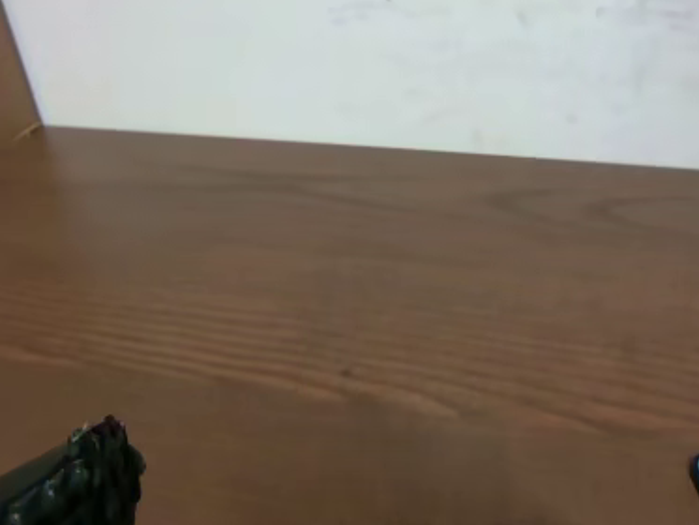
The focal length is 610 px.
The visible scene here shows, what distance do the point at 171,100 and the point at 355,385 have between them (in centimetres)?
43.9

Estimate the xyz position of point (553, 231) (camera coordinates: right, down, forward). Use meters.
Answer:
(0.162, -0.024, 0.467)

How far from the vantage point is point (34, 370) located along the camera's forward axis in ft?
1.219

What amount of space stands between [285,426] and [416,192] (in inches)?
10.92

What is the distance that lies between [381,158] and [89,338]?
321mm

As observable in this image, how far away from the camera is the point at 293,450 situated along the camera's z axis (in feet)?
1.007

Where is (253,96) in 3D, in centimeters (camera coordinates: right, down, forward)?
(-9.5, -16.9, 63.1)

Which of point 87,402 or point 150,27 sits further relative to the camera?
point 150,27

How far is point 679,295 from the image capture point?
38.9cm

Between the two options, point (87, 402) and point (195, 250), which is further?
point (195, 250)

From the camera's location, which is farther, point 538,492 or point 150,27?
point 150,27

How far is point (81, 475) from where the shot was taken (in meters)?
0.086

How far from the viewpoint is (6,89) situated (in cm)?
66.4

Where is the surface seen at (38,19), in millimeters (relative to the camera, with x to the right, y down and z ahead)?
(-313, -246, 650)

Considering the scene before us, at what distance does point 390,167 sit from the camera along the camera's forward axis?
58.1cm

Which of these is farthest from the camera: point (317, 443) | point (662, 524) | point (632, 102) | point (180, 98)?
point (180, 98)

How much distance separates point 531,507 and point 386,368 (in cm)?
11.4

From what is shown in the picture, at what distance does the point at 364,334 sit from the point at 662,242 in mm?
247

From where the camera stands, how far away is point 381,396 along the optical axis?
0.333m

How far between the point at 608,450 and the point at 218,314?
0.249 metres

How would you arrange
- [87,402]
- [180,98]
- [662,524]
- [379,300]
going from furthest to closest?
[180,98] → [379,300] → [87,402] → [662,524]

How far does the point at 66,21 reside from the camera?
2.110ft

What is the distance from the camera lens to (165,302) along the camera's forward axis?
1.375 ft
